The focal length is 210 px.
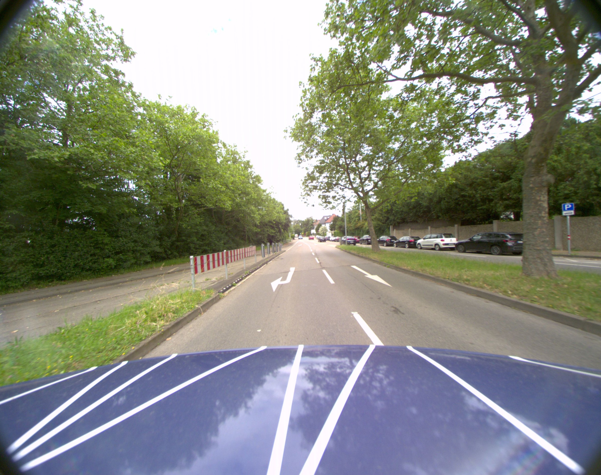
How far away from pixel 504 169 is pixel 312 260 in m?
17.1

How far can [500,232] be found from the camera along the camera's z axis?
17.6 metres

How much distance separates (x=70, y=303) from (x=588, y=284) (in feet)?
50.4

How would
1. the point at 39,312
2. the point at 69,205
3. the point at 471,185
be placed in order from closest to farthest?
the point at 39,312, the point at 69,205, the point at 471,185

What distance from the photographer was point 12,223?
29.5 ft

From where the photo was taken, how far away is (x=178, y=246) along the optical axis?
62.6ft

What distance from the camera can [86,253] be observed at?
34.7 feet

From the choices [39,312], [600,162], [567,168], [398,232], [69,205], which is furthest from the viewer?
[398,232]

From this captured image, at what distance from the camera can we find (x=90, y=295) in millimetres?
8734

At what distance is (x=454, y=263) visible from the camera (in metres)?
9.64

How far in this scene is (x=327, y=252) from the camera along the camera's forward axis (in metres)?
21.9

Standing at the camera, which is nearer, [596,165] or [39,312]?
[39,312]

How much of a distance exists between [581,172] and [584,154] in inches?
83.5

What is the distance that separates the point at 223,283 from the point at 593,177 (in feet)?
67.4

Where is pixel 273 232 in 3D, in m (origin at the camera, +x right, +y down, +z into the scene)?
(-5.42, -1.44, 40.98)

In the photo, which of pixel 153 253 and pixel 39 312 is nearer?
pixel 39 312

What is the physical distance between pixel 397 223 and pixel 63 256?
35.4 meters

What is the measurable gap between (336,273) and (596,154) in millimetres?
17030

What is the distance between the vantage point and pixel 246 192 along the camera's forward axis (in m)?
24.4

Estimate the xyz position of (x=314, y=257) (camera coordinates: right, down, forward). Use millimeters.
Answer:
(1056, 1430, 17225)

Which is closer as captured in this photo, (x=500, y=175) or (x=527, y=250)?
(x=527, y=250)

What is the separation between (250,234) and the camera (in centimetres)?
3757

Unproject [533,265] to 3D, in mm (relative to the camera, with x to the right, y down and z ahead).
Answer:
(5930, 656, 5404)
